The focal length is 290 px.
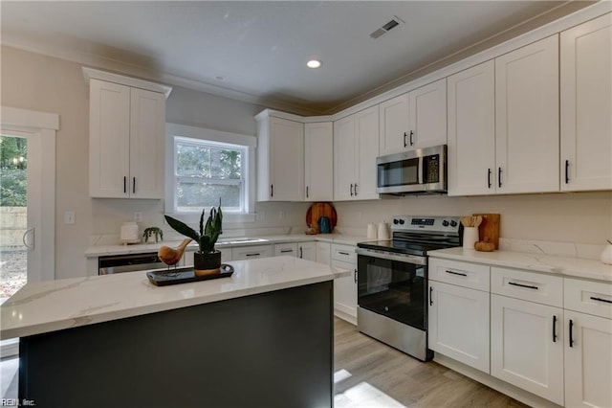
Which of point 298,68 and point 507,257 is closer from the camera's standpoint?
point 507,257

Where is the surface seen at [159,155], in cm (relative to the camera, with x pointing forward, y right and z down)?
(303, -151, -50)

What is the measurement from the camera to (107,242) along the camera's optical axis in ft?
9.88

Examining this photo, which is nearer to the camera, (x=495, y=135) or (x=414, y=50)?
(x=495, y=135)

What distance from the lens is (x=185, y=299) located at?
1156mm

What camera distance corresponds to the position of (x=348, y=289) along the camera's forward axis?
10.9 feet

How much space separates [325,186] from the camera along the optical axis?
3984 millimetres

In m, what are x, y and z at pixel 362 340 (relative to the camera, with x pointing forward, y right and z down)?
(2.90, 0.56, 1.34)

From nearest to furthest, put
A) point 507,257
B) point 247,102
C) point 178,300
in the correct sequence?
point 178,300 < point 507,257 < point 247,102

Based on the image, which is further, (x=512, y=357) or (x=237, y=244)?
(x=237, y=244)

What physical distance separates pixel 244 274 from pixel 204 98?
2824 mm

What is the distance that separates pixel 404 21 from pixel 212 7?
1513 mm

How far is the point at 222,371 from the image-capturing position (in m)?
1.34

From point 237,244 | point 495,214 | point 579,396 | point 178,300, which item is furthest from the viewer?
point 237,244

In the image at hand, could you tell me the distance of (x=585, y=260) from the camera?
6.66 feet

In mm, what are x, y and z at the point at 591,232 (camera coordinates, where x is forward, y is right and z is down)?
(2088, 2026, 200)

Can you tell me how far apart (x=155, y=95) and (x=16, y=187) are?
58.9 inches

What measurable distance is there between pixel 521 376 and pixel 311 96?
3.58 m

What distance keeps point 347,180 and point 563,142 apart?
2134mm

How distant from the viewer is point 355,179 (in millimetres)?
3633

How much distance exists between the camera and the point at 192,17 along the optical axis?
234 cm

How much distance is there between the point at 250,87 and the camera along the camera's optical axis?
12.1ft

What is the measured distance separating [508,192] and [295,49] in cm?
222
